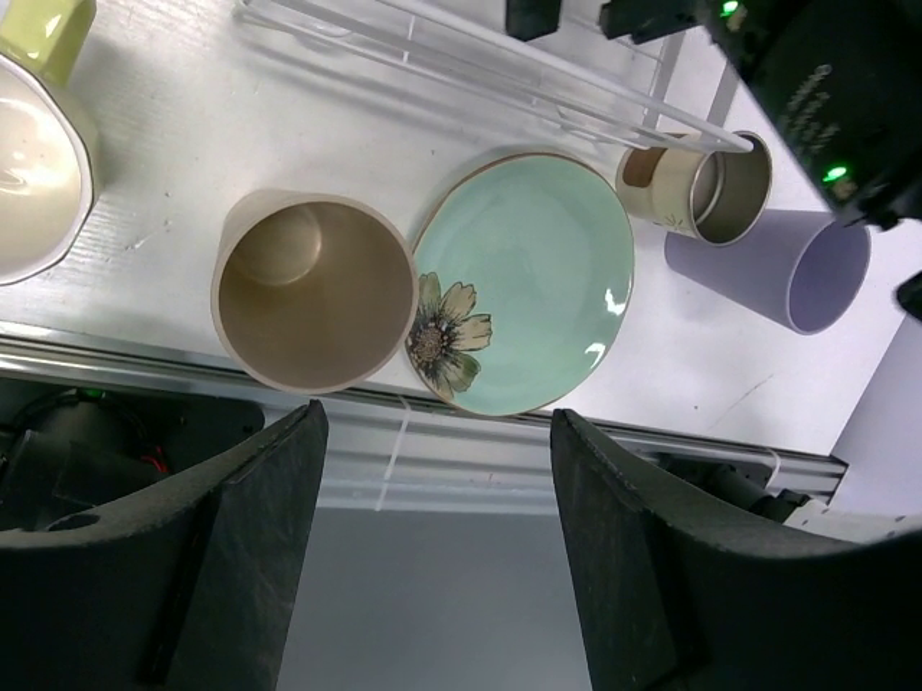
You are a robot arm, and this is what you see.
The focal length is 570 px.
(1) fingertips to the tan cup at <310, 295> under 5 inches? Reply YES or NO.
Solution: NO
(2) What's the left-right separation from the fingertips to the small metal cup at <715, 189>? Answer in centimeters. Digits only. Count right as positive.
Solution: +20.0
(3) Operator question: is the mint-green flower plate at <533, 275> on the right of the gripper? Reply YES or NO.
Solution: YES
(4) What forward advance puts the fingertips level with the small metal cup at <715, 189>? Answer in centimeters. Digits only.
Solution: 29.3
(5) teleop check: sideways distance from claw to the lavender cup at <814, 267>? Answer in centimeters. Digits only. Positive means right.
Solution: +27.9
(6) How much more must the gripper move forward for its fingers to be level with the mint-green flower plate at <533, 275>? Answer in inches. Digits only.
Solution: 9.2
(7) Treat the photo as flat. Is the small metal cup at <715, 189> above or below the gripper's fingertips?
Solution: above
